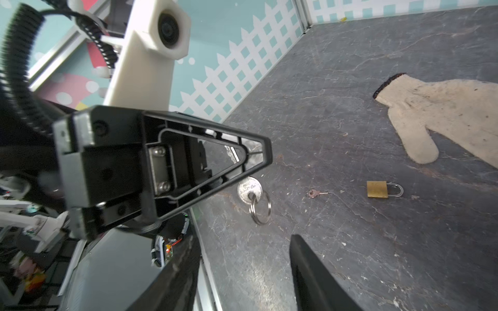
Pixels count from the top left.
Is the small key at (x=313, y=192) inside a full-height crop that spans from the image's left edge to the gripper? -> no
With 12 o'clock as straight ahead, which is closer to the direction of the brass padlock for a viewer in front of the camera looking back at it: 9 o'clock or 3 o'clock? -> 9 o'clock
